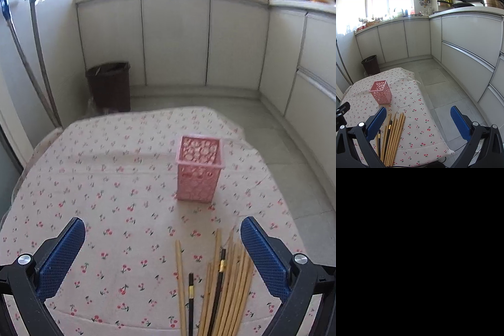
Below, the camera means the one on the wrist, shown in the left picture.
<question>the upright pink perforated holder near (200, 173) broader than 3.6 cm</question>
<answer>Yes</answer>
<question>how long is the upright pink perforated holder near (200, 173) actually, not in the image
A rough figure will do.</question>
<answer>0.12 m</answer>
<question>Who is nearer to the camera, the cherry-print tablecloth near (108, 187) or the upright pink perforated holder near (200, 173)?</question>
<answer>The upright pink perforated holder</answer>
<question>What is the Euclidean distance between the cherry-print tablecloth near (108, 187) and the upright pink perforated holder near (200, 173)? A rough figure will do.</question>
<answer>0.20 m</answer>
